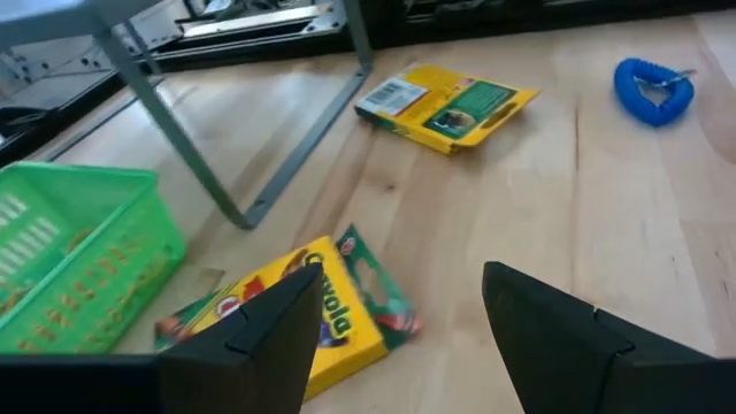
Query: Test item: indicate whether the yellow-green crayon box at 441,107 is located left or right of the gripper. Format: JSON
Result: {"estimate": "right"}
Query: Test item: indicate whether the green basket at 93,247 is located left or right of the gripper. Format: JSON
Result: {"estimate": "left"}
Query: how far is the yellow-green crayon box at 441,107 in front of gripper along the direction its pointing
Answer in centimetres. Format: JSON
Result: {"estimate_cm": 17.3}
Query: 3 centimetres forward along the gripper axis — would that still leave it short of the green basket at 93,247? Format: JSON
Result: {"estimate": true}
